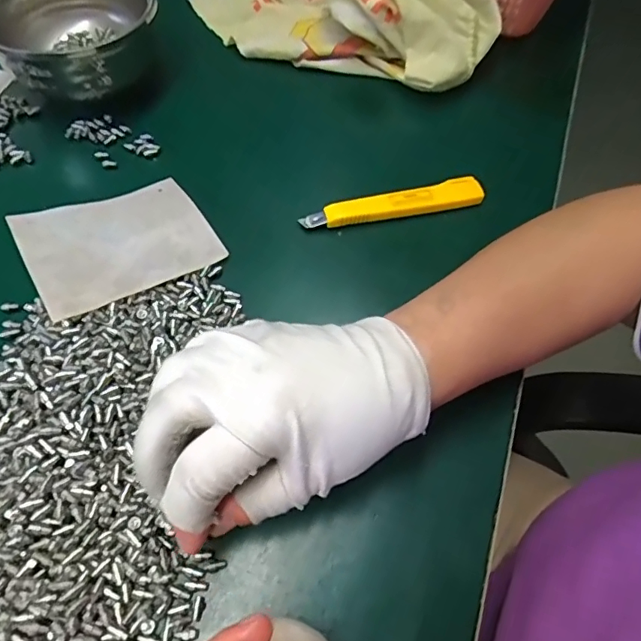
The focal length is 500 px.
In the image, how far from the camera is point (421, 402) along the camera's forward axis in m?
0.225

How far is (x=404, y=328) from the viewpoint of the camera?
239 millimetres

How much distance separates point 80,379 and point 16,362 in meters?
0.045

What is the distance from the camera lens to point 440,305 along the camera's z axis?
0.816 feet

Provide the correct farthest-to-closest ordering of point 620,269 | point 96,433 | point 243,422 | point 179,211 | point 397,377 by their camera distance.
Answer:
point 179,211
point 620,269
point 96,433
point 397,377
point 243,422

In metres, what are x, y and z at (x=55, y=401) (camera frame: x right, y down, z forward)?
(-0.134, 0.041, 0.254)

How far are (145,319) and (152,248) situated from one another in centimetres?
5.6

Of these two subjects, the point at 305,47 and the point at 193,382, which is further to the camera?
the point at 305,47

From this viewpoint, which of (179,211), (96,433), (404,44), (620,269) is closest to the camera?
(96,433)

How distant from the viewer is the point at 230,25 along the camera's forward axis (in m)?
0.442

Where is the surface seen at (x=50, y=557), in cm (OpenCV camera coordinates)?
(-12.2, 10.7, 22.7)

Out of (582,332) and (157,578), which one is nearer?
(157,578)

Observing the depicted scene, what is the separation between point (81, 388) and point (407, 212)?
231 millimetres

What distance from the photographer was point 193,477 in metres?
0.187

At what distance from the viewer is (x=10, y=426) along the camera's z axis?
0.251m

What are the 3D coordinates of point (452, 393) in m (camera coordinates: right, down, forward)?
(0.065, 0.036, 0.244)

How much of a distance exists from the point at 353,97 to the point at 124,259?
0.253 metres

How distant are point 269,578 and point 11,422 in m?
0.150

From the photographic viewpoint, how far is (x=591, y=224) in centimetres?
29.2

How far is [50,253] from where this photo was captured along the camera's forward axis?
30.9cm

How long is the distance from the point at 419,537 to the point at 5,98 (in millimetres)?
430

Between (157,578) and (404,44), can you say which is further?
(404,44)

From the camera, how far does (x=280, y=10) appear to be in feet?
1.531
